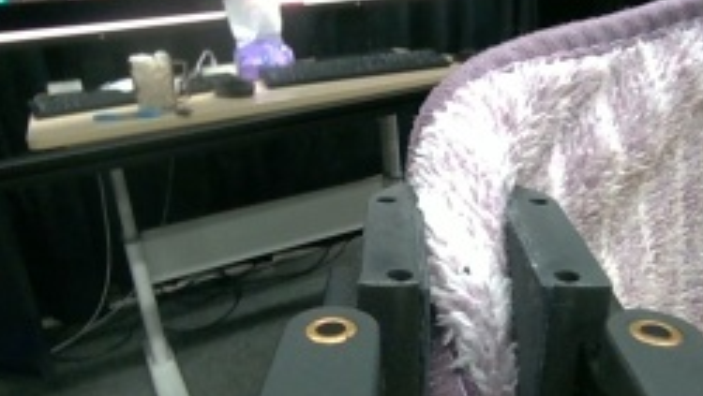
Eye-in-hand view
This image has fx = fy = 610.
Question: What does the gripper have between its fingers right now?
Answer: It is holding the edge of a fluffy purple and white cloth.

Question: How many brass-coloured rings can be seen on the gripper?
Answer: Two brass-coloured rings.

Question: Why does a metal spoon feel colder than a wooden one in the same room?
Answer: Metal conducts heat away from your hand faster than wood does.

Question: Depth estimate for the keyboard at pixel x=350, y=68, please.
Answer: About 143 cm from the camera.

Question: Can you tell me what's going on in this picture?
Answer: A dark two-fingered gripper pinches a fuzzy purple and white fabric, with a desk holding keyboards and other items in the background.

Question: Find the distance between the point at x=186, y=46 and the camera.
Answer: Depth: 153 cm.

